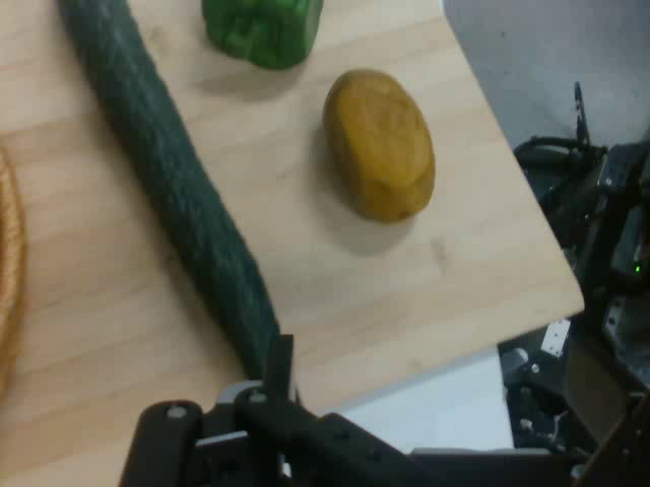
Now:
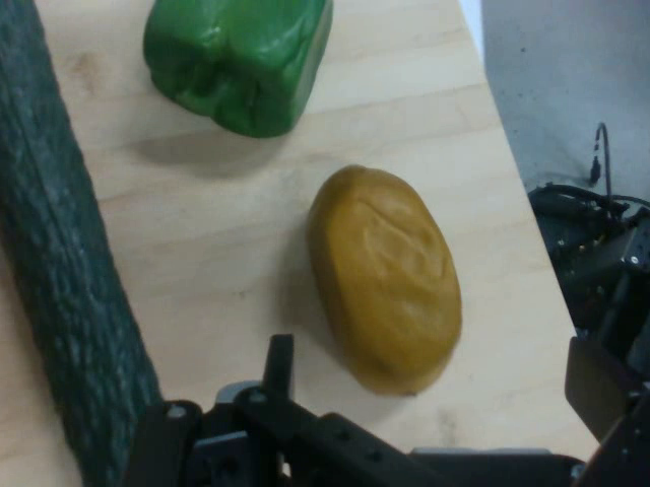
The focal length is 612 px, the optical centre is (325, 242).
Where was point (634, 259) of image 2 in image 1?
[608, 181]
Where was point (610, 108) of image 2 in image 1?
[588, 75]
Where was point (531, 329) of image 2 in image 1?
[493, 181]
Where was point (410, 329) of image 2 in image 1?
[398, 162]
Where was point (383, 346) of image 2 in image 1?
[381, 175]
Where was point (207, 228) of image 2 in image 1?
[254, 134]
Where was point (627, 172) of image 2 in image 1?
[606, 130]
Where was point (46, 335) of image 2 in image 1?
[159, 196]
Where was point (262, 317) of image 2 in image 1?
[299, 189]
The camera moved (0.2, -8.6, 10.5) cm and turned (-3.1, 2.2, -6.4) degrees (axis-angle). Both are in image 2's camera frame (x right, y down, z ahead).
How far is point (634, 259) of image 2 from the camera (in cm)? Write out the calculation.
In image 1: (608, 181)
Lens distortion: small
Without the rotation = (608, 181) rotated by (3.1, -2.2, 6.4) degrees = (588, 179)
Disparity in y = 179 - 259 = -80 px
Pixels from centre = 179 - 242 = -63 px
Depth = (focal length * move down - pixels from centre * move ahead) / disparity = (612 * (-8.6) - (-63) * 10.5) / (-80) = (-5263.2 - (-661.5)) / (-80) = -4601.7 / (-80) = 57.5 cm
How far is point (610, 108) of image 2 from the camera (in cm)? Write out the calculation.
In image 1: (588, 75)
Lens distortion: small
Without the rotation = (588, 75) rotated by (3.1, -2.2, 6.4) degrees = (583, 71)
Disparity in y = 71 - 108 = -37 px
Pixels from centre = 71 - 242 = -171 px
Depth = (focal length * move down - pixels from centre * move ahead) / disparity = (612 * (-8.6) - (-171) * 10.5) / (-37) = (-5263.2 - (-1795.5)) / (-37) = -3467.7 / (-37) = 93.7 cm
